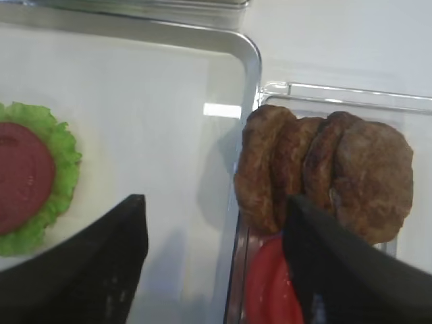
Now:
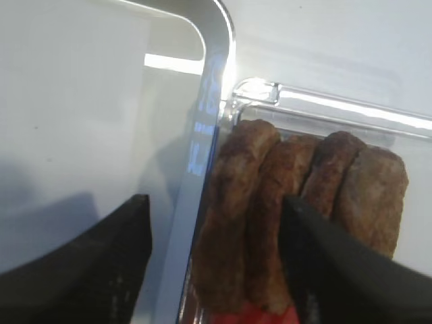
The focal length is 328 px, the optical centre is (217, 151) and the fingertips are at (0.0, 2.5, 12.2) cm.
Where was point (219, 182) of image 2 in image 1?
[246, 133]
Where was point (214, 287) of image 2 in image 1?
[246, 193]
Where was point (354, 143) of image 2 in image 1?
[348, 117]
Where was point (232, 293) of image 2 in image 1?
[261, 205]
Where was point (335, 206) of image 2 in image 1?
[333, 155]
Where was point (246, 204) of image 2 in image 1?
[267, 151]
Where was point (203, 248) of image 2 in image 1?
[239, 171]
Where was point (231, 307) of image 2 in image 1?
[262, 218]
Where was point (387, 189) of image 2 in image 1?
[372, 142]
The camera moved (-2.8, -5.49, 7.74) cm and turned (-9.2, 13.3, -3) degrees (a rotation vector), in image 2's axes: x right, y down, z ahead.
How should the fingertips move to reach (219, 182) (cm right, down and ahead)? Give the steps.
Match in image 1: (246, 133)
Lens distortion: small
Corrected for the turn = (246, 133) rotated by (9.2, -13.3, 3) degrees = (171, 78)
Shift in y = 78 - 182 = -104 px
Pixels from centre = 78 - 151 = -73 px
Depth = (focal length * move down - pixels from centre * move ahead) / shift = (328 * (-5.49) - (-73) * 7.74) / (-104) = (-1800.72 - (-565.02)) / (-104) = -1235.7 / (-104) = 11.9 cm
Right of the camera = (x - centre x) * depth / focal length = (219 - 217) * 11.9 / 328 = 0.1 cm
Down from the camera = (y - centre y) * depth / focal length = (182 - 151) * 11.9 / 328 = 1.1 cm
Offset = (right, down, depth) - fingertips = (0.1, 1.1, 11.9) - (0.0, 2.5, 12.2) = (0.1, -1.4, -0.3) cm
Between the fingers? maybe
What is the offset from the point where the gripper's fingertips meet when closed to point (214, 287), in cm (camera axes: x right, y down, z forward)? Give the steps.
Match in image 1: (246, 193)
Lens distortion: small
Corrected for the turn = (246, 193) rotated by (9.2, -13.3, 3) degrees = (169, 139)
Shift in y = 139 - 287 = -148 px
Pixels from centre = 139 - 151 = -12 px
Depth = (focal length * move down - pixels from centre * move ahead) / shift = (328 * (-5.49) - (-12) * 7.74) / (-148) = (-1800.72 - (-92.88)) / (-148) = -1707.84 / (-148) = 11.5 cm
Right of the camera = (x - centre x) * depth / focal length = (214 - 217) * 11.5 / 328 = -0.1 cm
Down from the camera = (y - centre y) * depth / focal length = (287 - 151) * 11.5 / 328 = 4.8 cm
Offset = (right, down, depth) - fingertips = (-0.1, 4.8, 11.5) - (0.0, 2.5, 12.2) = (-0.1, 2.3, -0.7) cm
Between the fingers? no
